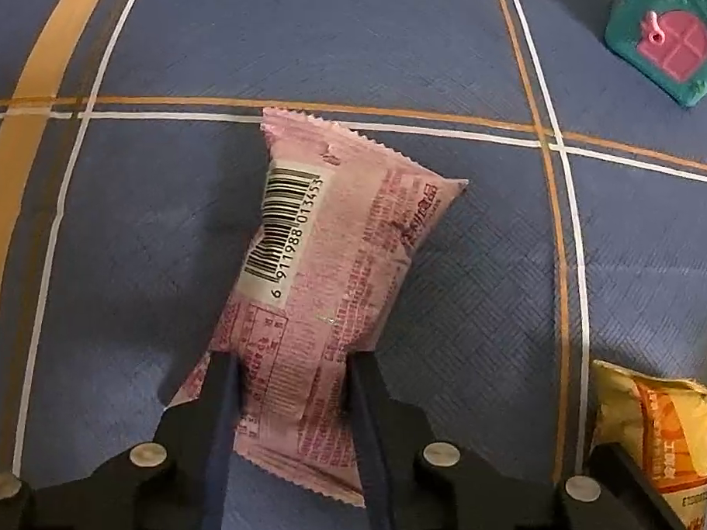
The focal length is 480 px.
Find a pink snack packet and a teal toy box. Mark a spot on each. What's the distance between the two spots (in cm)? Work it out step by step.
Pink snack packet: at (351, 210), depth ≈ 12.4 cm
Teal toy box: at (653, 32), depth ≈ 17.6 cm
Offset across the image ≈ 20.2 cm
Depth offset = 17.6 - 12.4 = 5.2 cm
Straight-line distance = √(offset across the image² + depth offset²) = √(20.2² + 5.2²) = 20.9 cm
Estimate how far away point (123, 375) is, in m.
0.150
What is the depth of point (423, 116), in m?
0.185
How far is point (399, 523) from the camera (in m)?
0.066
